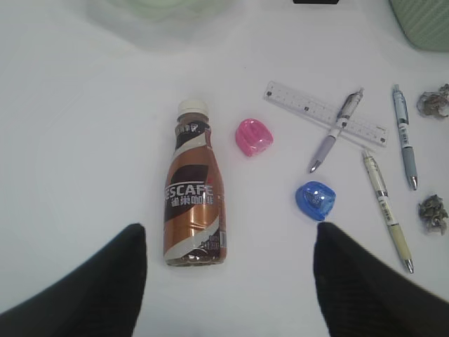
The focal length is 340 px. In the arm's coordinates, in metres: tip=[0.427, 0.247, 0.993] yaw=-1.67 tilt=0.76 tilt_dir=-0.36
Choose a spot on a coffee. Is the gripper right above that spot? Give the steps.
Coffee: at (194, 203)
Where the gripper would land: (168, 271)
Gap right in the image: about 0.015 m
Gap up in the image: about 0.055 m
Image right, in the arm's axes = (cos(yaw), sin(yaw)) = (cos(-1.67), sin(-1.67)) = (-0.099, -0.995)
Image up, in the arm's axes = (-sin(yaw), cos(yaw)) = (0.995, -0.099)
Move = gap right * image right + gap up * image up = 0.015 * (-0.099, -0.995) + 0.055 * (0.995, -0.099) = (0.053, -0.020) m
New position = tip + move = (0.427, 0.247) + (0.053, -0.020) = (0.480, 0.227) m
Length of the move = sqrt(0.053^2 + (-0.020)^2) = 0.057 m
Lined up (within 0.02 m)? 0.057 >= 0.02, so no
